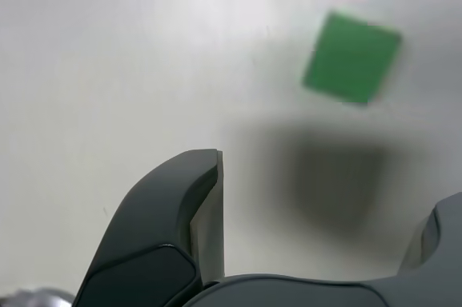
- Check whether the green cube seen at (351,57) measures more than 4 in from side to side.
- No
